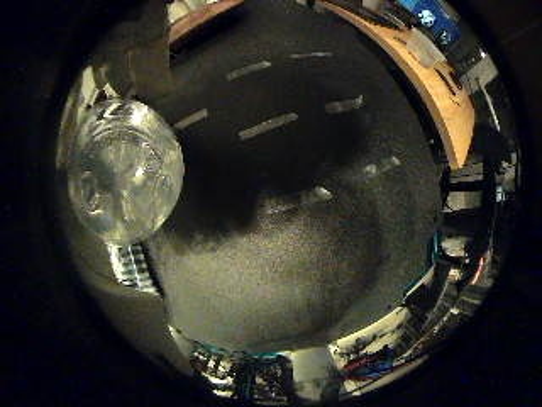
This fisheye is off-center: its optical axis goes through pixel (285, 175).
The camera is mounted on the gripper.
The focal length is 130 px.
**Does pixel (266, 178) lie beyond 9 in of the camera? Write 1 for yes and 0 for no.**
0

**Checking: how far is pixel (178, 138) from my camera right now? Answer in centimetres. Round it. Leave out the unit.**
10

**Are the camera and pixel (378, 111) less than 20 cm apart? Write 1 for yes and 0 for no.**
1

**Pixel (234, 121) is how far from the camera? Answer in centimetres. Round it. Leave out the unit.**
10

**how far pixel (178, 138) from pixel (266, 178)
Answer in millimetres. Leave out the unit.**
101

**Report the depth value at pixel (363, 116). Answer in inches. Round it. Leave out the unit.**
4

